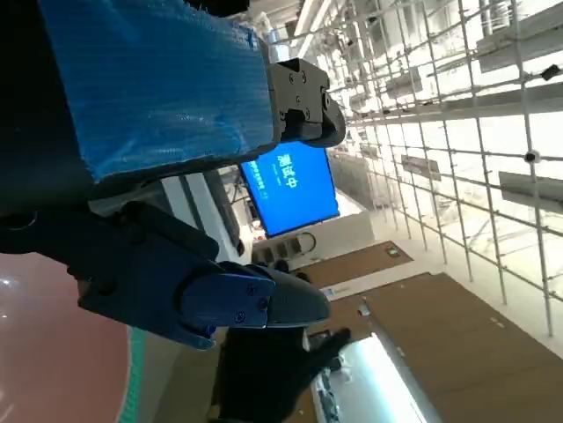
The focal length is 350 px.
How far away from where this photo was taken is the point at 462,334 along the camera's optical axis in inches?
104.16

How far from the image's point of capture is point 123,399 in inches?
11.45

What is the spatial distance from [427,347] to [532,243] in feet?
4.503

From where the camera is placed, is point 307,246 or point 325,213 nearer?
point 325,213

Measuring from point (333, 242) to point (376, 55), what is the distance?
2.495m

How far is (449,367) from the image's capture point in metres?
2.377

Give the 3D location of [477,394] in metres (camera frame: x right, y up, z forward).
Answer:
(1.228, -1.125, 2.130)

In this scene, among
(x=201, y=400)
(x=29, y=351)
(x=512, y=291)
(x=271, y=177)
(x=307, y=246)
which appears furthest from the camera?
(x=307, y=246)

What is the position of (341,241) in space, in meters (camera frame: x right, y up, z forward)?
(0.830, -0.380, 4.677)

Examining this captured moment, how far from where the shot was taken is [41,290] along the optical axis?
0.314 meters

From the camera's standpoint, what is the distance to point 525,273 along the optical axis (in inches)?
123.45

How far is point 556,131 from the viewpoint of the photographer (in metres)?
2.481

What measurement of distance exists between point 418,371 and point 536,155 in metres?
1.878

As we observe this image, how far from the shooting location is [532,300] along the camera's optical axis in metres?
2.967

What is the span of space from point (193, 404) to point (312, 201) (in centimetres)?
183.2

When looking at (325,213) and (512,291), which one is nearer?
(325,213)

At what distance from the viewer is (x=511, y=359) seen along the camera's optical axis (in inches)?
91.25

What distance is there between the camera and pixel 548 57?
2.346 meters

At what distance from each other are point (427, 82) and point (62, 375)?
4.198 m

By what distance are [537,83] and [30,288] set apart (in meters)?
3.162

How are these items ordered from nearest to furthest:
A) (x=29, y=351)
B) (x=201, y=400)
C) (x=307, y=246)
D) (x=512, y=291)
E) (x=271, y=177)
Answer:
(x=29, y=351) < (x=271, y=177) < (x=201, y=400) < (x=512, y=291) < (x=307, y=246)

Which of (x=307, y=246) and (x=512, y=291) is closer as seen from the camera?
(x=512, y=291)

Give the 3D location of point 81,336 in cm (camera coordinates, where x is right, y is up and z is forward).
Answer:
(-18.5, -11.4, 31.9)
